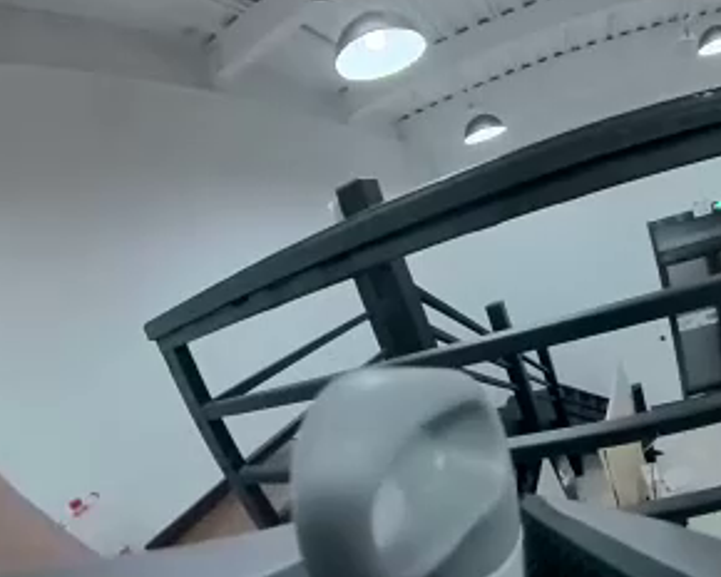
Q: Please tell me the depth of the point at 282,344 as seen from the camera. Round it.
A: 2.9 m
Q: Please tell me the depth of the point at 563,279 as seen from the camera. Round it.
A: 4.9 m
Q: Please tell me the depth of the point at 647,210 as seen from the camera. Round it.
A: 4.2 m
